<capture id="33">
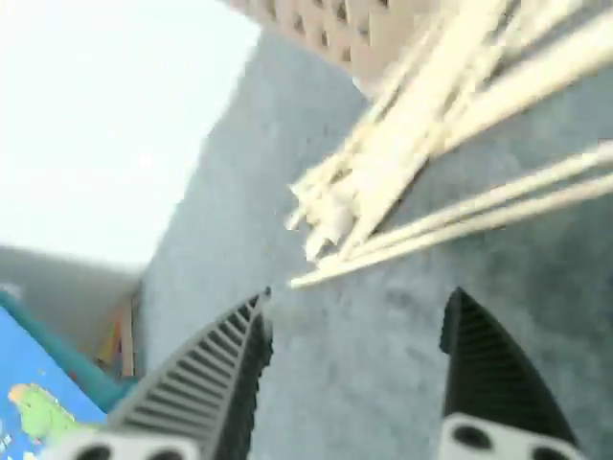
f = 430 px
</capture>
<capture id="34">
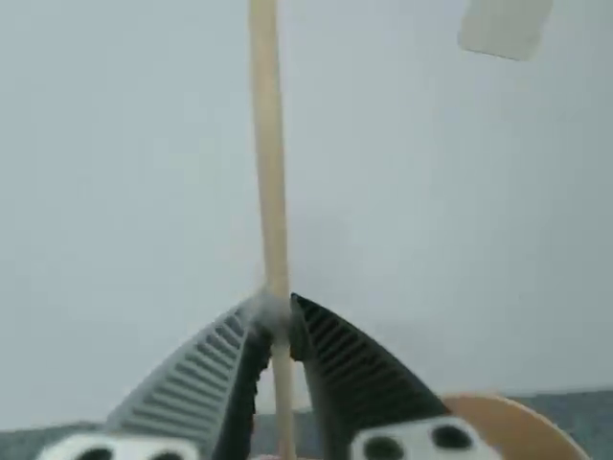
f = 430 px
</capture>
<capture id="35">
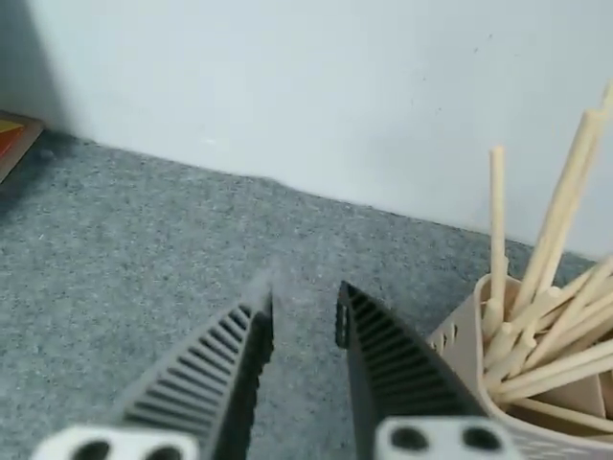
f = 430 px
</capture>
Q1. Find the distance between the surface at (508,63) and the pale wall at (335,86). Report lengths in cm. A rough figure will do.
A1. 13 cm

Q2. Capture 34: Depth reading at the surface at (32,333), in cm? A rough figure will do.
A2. 34 cm

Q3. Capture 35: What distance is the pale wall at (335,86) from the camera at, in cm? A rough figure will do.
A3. 35 cm

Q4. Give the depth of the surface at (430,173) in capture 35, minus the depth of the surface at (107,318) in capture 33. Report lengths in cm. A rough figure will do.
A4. -15 cm

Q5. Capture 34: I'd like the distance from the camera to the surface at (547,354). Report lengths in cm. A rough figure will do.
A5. 46 cm

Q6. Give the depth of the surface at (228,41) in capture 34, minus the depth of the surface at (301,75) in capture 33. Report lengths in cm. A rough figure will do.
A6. -7 cm

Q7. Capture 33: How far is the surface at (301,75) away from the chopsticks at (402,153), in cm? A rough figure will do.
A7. 15 cm

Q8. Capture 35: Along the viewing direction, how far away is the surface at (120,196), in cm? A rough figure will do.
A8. 42 cm

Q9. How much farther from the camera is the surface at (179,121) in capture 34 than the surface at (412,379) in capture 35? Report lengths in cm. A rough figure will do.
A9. 19 cm

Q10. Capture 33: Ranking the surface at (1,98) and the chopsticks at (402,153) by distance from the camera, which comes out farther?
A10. The surface at (1,98)

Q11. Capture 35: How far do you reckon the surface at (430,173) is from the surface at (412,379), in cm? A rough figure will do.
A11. 34 cm

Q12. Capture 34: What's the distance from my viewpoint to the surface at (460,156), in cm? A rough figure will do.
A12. 34 cm

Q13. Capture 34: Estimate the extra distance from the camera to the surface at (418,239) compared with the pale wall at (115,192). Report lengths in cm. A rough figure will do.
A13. 7 cm

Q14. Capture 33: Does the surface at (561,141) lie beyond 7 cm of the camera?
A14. Yes

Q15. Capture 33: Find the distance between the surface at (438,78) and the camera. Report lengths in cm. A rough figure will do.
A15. 21 cm

